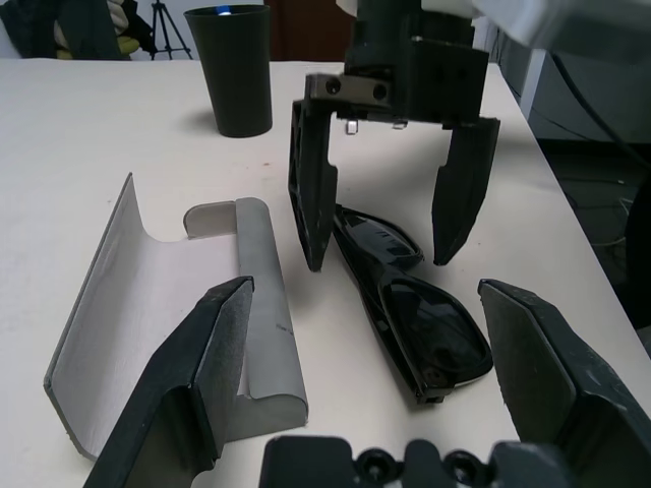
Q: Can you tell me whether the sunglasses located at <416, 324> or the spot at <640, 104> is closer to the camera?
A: The closer one is the sunglasses located at <416, 324>.
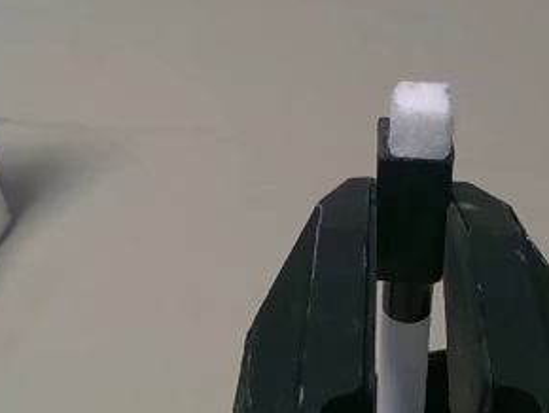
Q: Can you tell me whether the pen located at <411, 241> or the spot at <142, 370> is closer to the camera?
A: The closer one is the pen located at <411, 241>.
